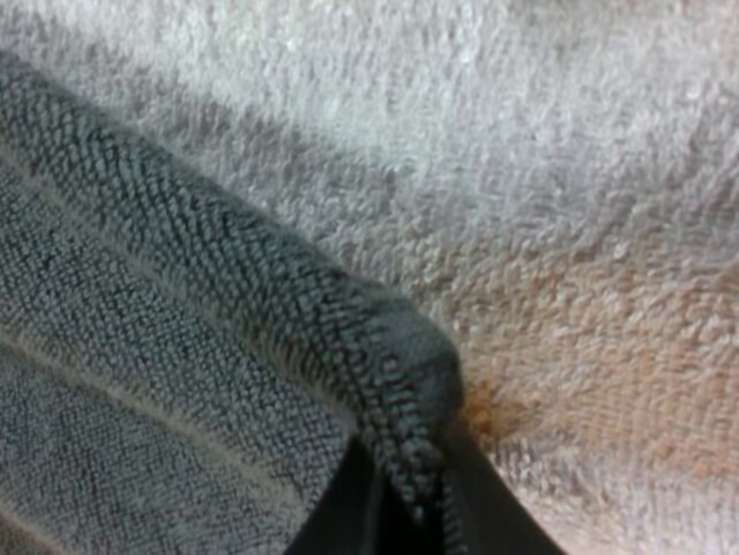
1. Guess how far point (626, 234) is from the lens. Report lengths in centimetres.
12.0 cm.
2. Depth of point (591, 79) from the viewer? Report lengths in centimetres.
11.4 cm.
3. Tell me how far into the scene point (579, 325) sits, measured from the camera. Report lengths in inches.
5.1 in.
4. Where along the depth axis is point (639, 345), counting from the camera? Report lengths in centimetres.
12.6 cm.
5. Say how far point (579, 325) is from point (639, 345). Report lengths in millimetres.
11 mm.
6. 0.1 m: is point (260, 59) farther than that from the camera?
Yes.
